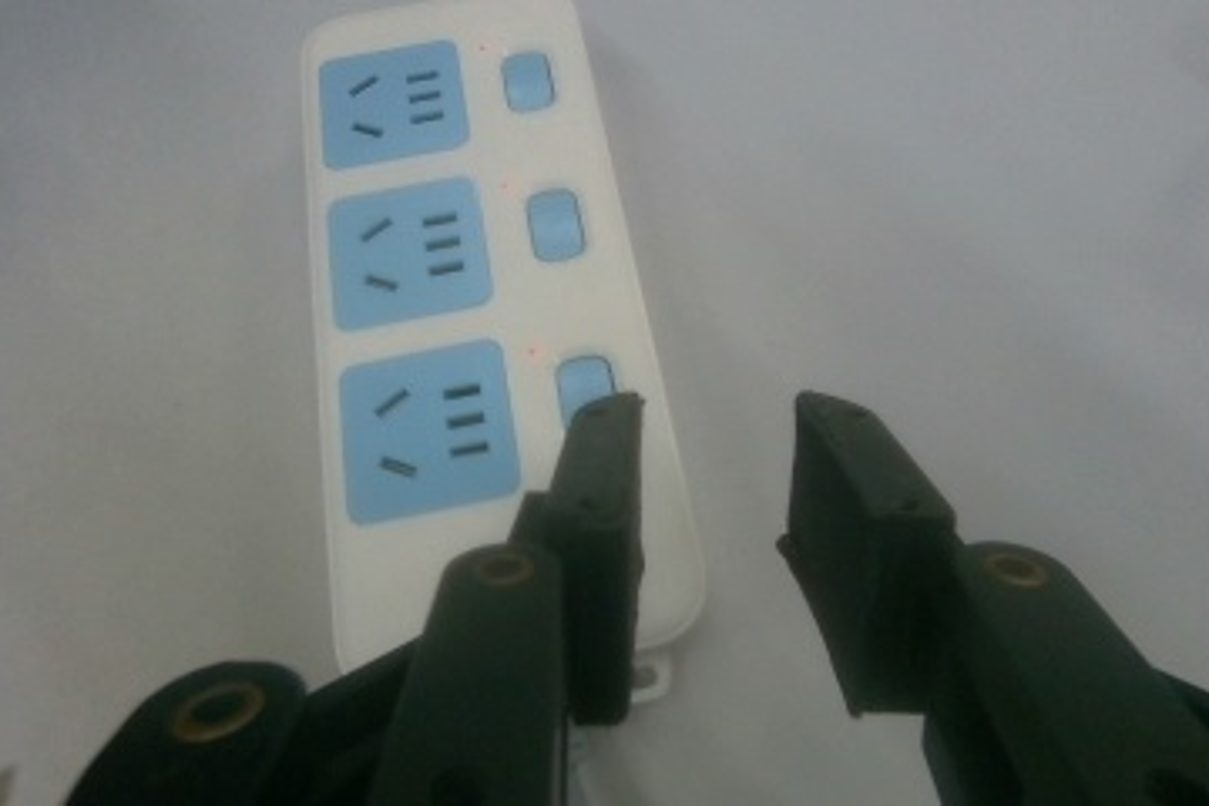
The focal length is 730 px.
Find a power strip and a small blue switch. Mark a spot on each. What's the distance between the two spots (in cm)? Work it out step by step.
Power strip: at (478, 307), depth ~ 15.6 cm
Small blue switch: at (552, 209), depth ~ 16.4 cm
Offset in the image plane ~ 2.7 cm
Depth offset = 16.4 - 15.6 = 0.8 cm
Straight-line distance = sqrt(offset in the image plane**2 + depth offset**2) = sqrt(2.7**2 + 0.8**2) = 2.8 cm
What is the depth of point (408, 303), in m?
0.156
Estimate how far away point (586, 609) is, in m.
0.076
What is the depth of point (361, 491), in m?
0.142
